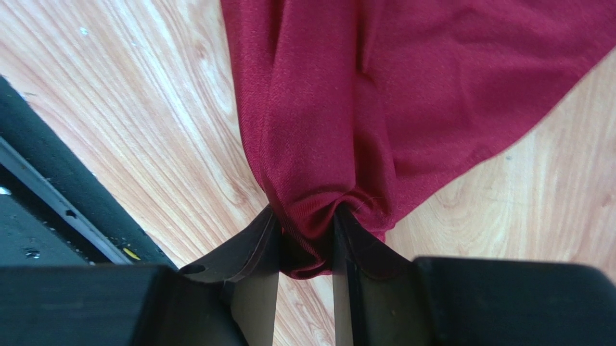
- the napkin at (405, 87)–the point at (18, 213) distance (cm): 19.5
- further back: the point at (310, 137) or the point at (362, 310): point at (310, 137)
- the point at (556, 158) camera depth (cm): 16.7
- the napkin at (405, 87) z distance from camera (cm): 13.7
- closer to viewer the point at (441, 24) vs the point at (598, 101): point at (441, 24)
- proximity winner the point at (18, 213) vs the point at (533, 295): point at (533, 295)
